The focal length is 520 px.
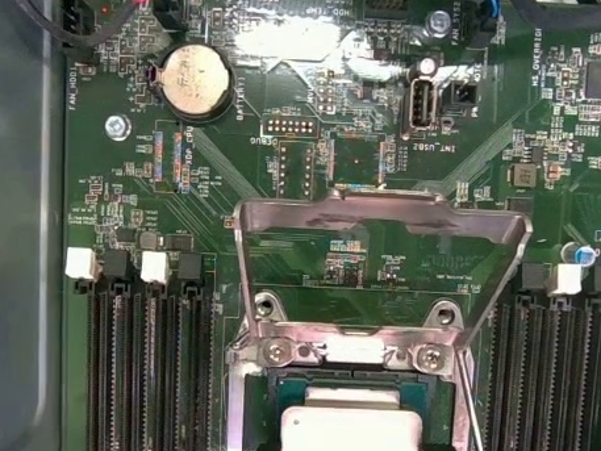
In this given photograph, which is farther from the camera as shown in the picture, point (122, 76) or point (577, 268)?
point (122, 76)

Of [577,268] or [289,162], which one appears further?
[289,162]

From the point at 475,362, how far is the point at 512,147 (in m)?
0.068

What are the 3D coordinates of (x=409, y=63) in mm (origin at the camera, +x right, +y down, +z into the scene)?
(33, -49, 162)

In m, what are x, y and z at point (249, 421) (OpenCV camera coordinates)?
(-0.016, 0.062, 0.161)

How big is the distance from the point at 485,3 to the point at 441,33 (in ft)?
0.067

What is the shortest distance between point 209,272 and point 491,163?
0.307 ft

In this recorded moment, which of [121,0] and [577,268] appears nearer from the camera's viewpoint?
[577,268]

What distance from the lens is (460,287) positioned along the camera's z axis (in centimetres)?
16.1

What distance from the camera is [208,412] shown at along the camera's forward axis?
0.161 m

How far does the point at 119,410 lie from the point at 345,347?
74 millimetres

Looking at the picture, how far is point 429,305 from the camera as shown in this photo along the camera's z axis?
0.528 feet

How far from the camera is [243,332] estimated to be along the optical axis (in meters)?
0.160

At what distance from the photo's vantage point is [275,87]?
16.3cm

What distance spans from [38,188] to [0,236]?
0.073 feet

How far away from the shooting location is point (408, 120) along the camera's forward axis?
149 mm

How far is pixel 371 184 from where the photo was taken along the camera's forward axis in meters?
0.162

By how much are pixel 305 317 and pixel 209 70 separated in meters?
0.079

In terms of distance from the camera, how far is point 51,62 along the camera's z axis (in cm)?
15.9

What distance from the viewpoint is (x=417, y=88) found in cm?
15.1

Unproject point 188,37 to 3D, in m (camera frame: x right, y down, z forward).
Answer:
(-0.034, -0.057, 0.163)
